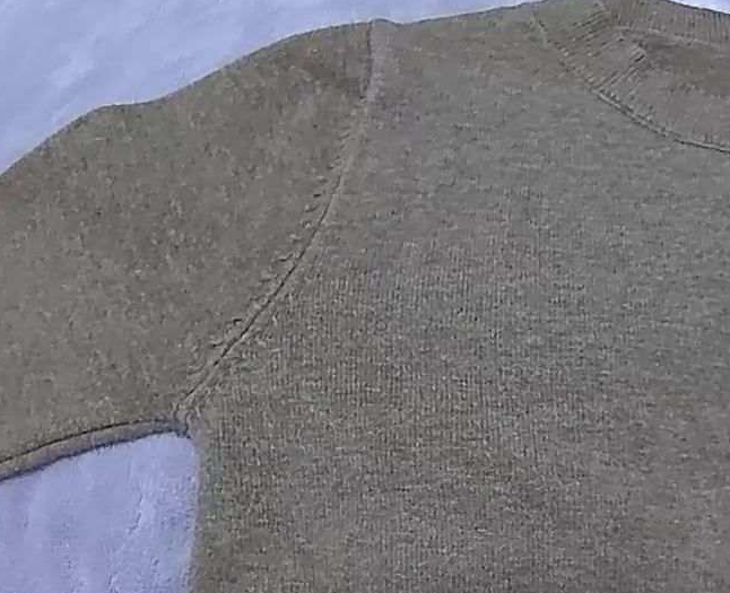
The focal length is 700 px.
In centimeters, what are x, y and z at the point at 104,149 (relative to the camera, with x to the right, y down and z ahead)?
(-12.1, -7.2, 30.3)

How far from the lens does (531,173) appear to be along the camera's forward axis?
10.53 inches

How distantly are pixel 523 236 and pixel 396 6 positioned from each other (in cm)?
14.7

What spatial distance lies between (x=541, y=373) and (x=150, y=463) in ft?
0.47

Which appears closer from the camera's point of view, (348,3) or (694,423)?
(694,423)

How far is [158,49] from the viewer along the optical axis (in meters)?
0.33

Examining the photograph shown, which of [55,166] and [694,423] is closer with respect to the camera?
[694,423]

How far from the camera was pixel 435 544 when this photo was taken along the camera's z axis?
8.31 inches

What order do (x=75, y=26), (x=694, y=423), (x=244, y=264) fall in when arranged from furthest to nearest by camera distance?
1. (x=75, y=26)
2. (x=244, y=264)
3. (x=694, y=423)

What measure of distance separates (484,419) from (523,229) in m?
0.08

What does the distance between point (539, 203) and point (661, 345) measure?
0.07m

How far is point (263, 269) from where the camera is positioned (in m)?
0.27

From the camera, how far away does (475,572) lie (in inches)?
8.07

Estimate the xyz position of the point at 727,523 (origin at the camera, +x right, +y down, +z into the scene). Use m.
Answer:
(0.118, 0.071, 0.197)

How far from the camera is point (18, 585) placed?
23.1 cm

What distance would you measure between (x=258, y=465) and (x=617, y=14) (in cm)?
25.3

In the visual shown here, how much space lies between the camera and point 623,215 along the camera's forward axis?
253 mm

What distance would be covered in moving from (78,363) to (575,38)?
25.2cm

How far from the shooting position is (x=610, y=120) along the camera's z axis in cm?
27.4

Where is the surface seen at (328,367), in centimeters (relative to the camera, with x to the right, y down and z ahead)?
(-1.3, 2.5, 24.5)

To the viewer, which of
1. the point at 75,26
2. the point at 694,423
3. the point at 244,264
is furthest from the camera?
the point at 75,26

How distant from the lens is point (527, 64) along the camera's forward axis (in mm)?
293

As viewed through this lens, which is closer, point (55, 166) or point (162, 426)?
point (162, 426)
